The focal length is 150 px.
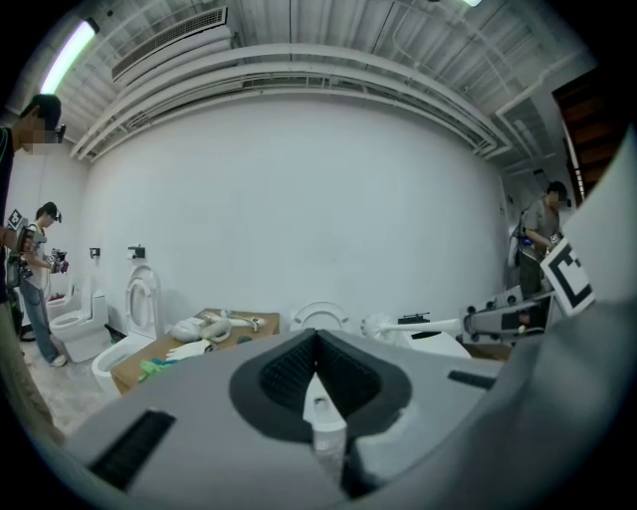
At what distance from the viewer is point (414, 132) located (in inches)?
44.34

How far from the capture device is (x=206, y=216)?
96.2cm

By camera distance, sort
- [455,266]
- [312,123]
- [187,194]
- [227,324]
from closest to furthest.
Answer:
1. [227,324]
2. [187,194]
3. [312,123]
4. [455,266]

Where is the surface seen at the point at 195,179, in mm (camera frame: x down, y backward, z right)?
(-610, -946, -990)

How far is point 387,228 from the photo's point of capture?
1.088m

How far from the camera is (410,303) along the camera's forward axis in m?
1.117

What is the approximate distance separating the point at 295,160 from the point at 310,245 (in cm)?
65.5

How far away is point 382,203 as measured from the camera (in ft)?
3.553

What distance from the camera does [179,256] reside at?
941 mm

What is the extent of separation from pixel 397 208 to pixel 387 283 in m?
0.601

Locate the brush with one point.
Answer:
[381,327]

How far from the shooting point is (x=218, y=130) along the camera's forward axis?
95.1 cm

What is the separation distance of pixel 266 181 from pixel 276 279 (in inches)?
27.91

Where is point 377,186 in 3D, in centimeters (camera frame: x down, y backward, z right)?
(-53.7, -107.9, 47.3)

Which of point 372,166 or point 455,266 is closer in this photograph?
point 372,166

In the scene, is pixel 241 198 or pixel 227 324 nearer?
pixel 227 324

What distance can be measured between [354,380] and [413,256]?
130.2cm

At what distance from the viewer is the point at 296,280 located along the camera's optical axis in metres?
1.024
